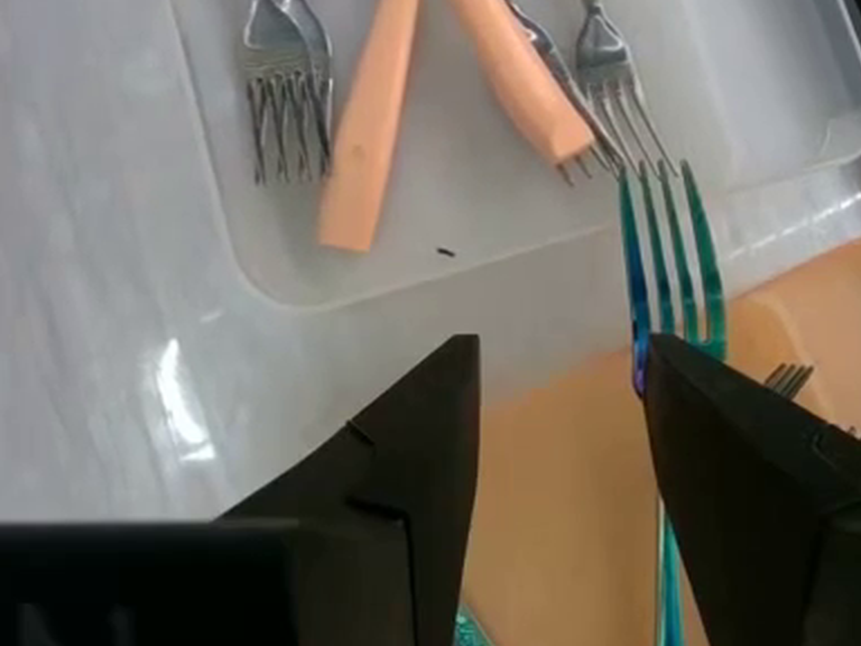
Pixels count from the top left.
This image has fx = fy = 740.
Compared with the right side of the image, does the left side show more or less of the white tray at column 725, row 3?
Less
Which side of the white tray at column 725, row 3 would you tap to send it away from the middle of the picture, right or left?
Left
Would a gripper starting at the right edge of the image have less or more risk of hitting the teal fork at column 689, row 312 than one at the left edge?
More
